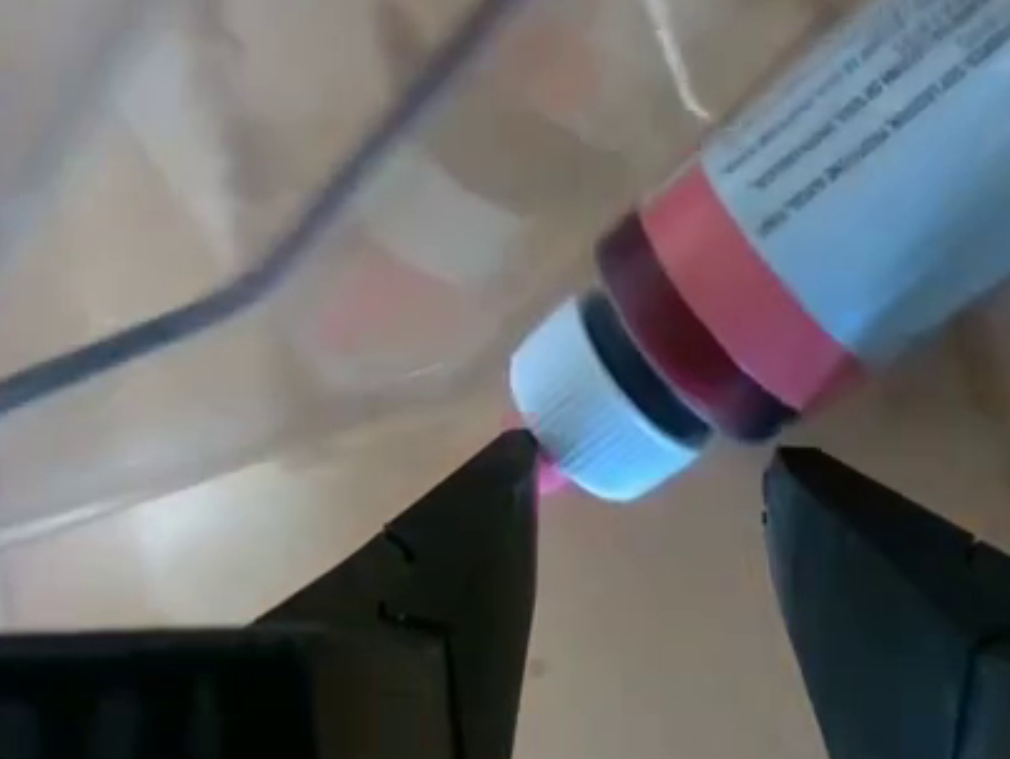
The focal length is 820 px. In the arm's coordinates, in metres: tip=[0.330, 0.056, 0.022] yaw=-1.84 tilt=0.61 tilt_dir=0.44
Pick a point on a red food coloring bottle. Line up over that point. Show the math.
Red food coloring bottle: pixel (880, 197)
Where the gripper would land: (662, 470)
Gap right in the picture: about 0.031 m
Gap up in the picture: about 0.031 m
Picture right, in the arm's axes = (cos(yaw), sin(yaw)) = (cos(-1.84), sin(-1.84)) = (-0.266, -0.964)
Picture up, in the arm's axes = (-sin(yaw), cos(yaw)) = (0.964, -0.266)
Move = gap right * picture right + gap up * picture up = 0.031 * (-0.266, -0.964) + 0.031 * (0.964, -0.266) = (0.022, -0.038) m
Goal = tip + move = (0.330, 0.056) + (0.022, -0.038) = (0.352, 0.018) m
Distance to move = sqrt(0.022^2 + (-0.038)^2) = 0.044 m
Already lined up (within 0.02 m)? 0.044 >= 0.02, so no
